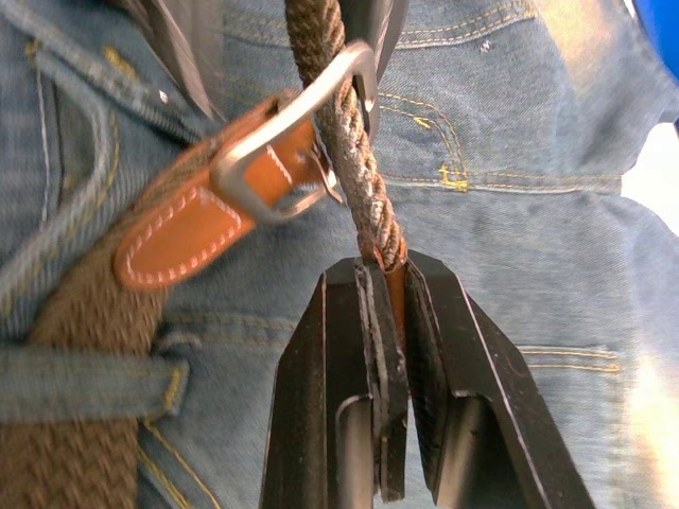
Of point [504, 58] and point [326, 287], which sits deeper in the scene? point [504, 58]
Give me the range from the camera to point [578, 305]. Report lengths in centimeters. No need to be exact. 21
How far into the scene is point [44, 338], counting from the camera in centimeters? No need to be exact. 9
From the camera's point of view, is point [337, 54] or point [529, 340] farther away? point [529, 340]
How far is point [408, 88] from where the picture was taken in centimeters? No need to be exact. 20
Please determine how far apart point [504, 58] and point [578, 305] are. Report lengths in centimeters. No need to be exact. 15
